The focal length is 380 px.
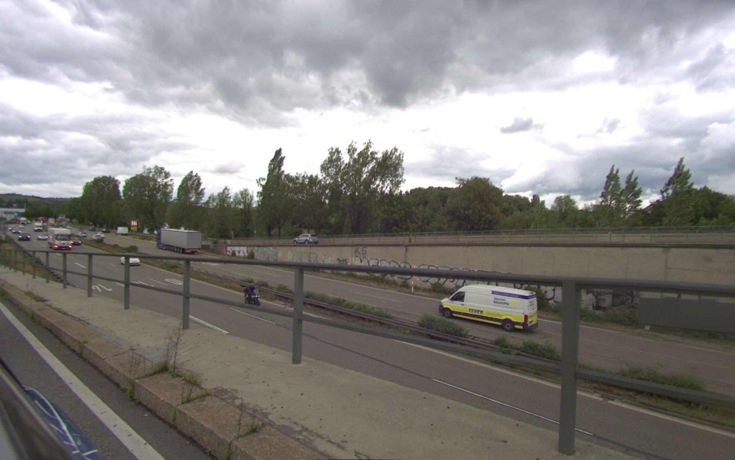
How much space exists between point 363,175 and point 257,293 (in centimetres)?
4436

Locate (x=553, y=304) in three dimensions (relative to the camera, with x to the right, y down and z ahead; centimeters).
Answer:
(1160, 446, 2309)

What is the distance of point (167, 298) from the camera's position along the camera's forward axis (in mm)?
31585

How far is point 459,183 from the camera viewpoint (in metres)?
47.1

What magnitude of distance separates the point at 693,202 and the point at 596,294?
14.0 metres

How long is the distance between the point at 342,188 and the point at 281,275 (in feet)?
88.1

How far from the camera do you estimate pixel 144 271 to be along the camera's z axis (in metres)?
47.1

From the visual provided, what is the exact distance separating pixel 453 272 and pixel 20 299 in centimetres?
3310

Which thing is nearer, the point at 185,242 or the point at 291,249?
the point at 291,249

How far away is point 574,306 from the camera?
29.9 meters

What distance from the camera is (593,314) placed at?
29.0 meters

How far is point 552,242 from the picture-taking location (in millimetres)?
37160

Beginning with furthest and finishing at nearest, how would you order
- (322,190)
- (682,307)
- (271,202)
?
1. (271,202)
2. (322,190)
3. (682,307)

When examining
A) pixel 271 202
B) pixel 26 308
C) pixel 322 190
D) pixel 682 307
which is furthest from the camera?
pixel 271 202

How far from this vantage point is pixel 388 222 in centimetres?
5316

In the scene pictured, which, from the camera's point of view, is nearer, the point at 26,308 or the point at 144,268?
the point at 26,308

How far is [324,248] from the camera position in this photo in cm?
4986

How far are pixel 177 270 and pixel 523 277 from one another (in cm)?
3779

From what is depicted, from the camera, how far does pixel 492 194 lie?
44441 millimetres

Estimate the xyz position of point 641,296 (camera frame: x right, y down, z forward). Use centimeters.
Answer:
(1995, 469, 2725)

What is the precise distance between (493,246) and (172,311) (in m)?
26.7

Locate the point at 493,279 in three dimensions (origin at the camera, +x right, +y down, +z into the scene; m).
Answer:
(11.88, 4.42, 34.52)

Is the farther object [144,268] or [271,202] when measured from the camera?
[271,202]
